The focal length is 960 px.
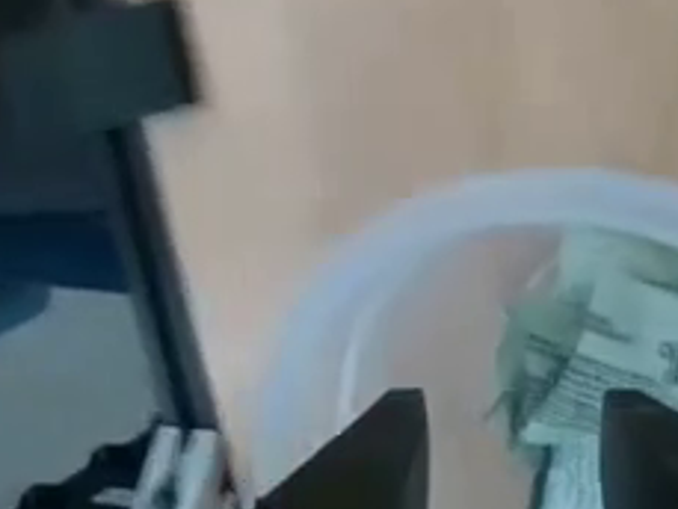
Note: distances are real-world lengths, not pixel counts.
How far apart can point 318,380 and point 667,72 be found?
10.9 centimetres

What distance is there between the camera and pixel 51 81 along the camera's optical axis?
23.6cm

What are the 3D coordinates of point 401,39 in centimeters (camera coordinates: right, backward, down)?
(1.3, -18.8, -4.2)

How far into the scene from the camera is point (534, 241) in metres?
0.184

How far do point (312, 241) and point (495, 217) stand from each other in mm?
47

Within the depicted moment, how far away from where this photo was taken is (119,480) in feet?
1.403

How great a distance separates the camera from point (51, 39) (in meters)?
0.232

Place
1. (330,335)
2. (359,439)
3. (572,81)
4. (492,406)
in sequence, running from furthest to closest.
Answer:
(330,335) → (492,406) → (572,81) → (359,439)

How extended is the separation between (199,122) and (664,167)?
0.107 metres

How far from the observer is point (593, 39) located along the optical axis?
166mm

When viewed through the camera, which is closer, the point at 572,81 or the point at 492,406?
the point at 572,81

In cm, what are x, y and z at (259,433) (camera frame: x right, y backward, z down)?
(-1.9, -24.1, 4.5)

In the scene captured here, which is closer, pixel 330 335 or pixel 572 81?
pixel 572 81

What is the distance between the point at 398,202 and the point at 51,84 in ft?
0.309

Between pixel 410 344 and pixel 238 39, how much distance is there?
76 mm

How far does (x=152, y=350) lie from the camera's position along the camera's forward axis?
25.2 centimetres

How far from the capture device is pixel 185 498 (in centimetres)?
24.1

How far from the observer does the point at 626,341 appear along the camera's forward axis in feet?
0.535

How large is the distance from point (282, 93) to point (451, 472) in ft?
0.297

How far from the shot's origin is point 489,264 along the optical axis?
19.1 cm

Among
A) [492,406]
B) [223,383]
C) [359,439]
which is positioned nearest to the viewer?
[359,439]

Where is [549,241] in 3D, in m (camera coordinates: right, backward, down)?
(0.041, -0.181, -0.002)
